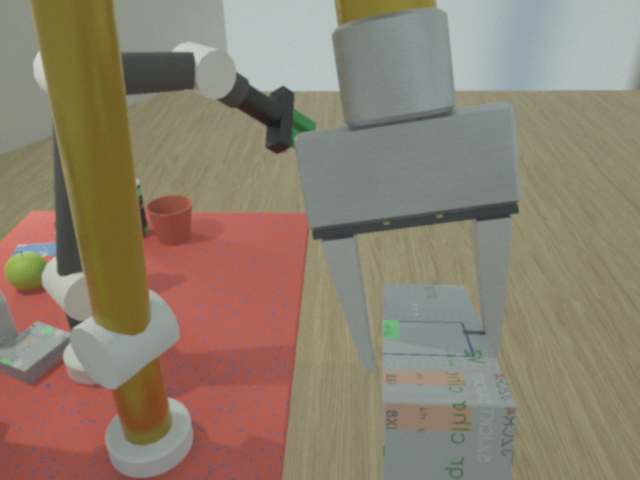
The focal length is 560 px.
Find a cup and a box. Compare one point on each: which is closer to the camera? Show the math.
Cup: pixel (171, 224), depth ≈ 111.6 cm
Box: pixel (441, 389), depth ≈ 31.0 cm
Compare the depths: 31.0 < 111.6
Closer: box
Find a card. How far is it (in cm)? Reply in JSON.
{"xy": [38, 248], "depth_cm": 115.0}
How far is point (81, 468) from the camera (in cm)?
69.9
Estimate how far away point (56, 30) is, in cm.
41.9
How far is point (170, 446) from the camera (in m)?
0.683
